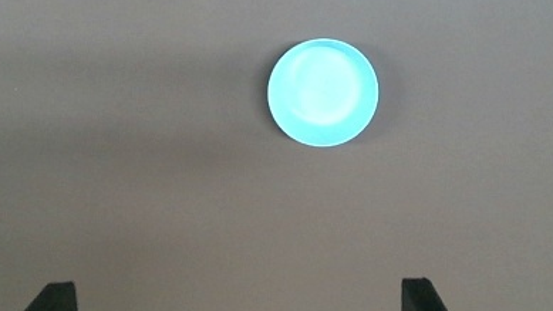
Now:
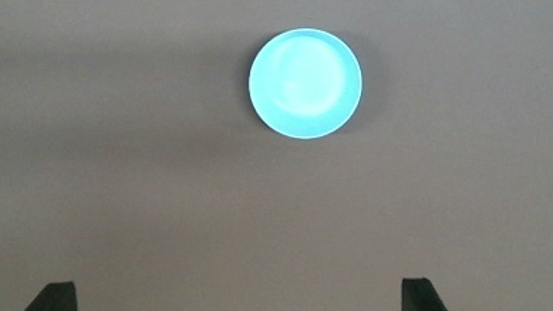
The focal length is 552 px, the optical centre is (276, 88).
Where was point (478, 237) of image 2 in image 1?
[485, 250]
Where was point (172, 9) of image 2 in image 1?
[195, 14]
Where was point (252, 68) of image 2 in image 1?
[271, 77]
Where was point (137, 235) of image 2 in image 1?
[148, 236]
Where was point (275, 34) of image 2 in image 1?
[294, 44]
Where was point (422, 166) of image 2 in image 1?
[433, 178]
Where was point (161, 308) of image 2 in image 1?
out of view
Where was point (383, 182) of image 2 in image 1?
[393, 192]
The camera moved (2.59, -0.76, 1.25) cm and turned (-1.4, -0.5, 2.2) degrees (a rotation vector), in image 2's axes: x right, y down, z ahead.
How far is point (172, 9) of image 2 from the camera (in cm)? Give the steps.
Same point in image 1: (195, 14)
Lens distortion: small
Corrected for the turn = (195, 14) rotated by (1.4, 0.5, -2.2) degrees = (197, 3)
Shift in x = 197 - 172 = 25 px
Pixels from centre = 197 - 276 = -79 px
Depth = (focal length × move right - pixels from centre × move ahead) / shift = (552 × 2.59 - (-79) × 1.25) / 25 = (1429.68 - (-98.75)) / 25 = 1528.43 / 25 = 61.1 cm
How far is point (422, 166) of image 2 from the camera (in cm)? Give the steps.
Same point in image 1: (433, 178)
Lens distortion: small
Corrected for the turn = (433, 178) rotated by (1.4, 0.5, -2.2) degrees = (441, 158)
Shift in x = 441 - 422 = 19 px
Pixels from centre = 441 - 276 = 165 px
Depth = (focal length × move right - pixels from centre × move ahead) / shift = (552 × 2.59 - 165 × 1.25) / 19 = (1429.68 - 206.25) / 19 = 1223.43 / 19 = 64.4 cm
